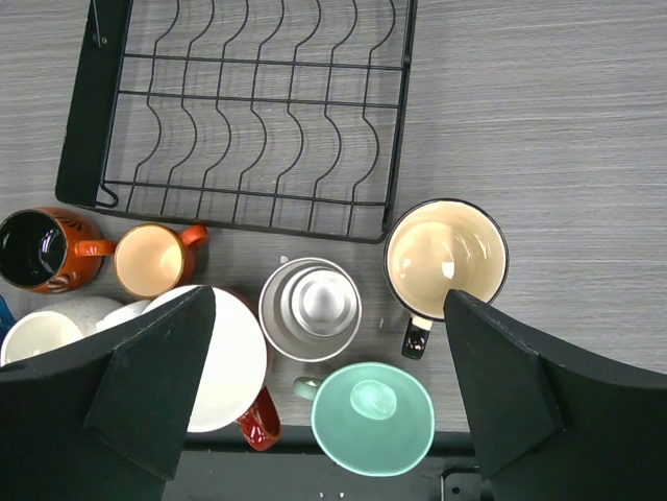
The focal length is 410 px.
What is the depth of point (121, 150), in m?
0.40
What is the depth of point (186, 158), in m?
0.39
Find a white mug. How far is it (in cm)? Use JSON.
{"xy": [58, 324], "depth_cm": 32.4}
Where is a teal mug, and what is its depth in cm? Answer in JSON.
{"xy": [371, 416], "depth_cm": 36.6}
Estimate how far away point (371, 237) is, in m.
0.38
